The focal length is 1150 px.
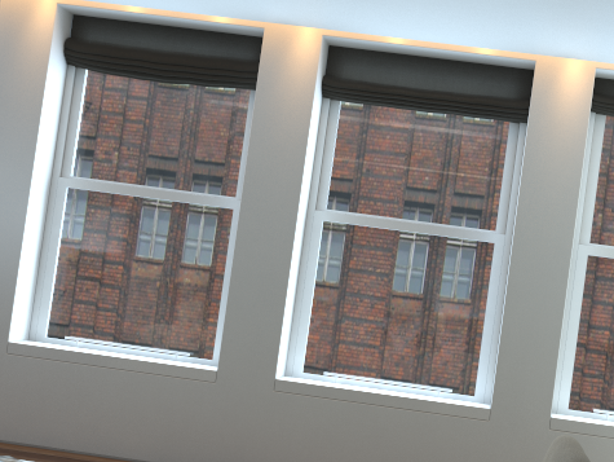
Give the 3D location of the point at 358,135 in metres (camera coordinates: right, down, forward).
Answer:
(0.37, -0.67, 8.07)

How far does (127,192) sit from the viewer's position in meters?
8.27

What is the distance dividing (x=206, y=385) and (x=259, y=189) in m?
1.35

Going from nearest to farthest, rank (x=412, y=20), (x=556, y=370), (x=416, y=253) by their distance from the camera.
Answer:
(x=412, y=20), (x=556, y=370), (x=416, y=253)

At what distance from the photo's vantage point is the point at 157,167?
27.2 ft

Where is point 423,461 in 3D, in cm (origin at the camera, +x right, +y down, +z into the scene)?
(76, 152, 749)

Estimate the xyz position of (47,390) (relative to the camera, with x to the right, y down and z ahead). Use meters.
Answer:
(-1.74, 1.07, 7.94)

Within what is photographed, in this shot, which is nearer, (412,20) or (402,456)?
(412,20)

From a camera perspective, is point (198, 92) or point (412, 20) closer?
point (412, 20)

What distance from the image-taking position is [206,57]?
322 inches

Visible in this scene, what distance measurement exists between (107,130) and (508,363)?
329cm

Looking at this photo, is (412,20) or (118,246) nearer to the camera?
(412,20)

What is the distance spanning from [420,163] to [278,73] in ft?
3.80

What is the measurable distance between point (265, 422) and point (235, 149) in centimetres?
193

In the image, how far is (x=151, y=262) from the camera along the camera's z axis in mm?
8215

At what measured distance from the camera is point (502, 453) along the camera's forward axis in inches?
292

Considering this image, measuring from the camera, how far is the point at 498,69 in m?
7.85

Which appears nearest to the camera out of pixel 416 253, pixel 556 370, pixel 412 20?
pixel 412 20

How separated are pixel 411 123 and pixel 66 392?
298cm

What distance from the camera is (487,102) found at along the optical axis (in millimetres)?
7768

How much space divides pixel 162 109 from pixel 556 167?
283 centimetres

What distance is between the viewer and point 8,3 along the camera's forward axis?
8.15 metres

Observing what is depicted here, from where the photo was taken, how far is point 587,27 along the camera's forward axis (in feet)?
21.1
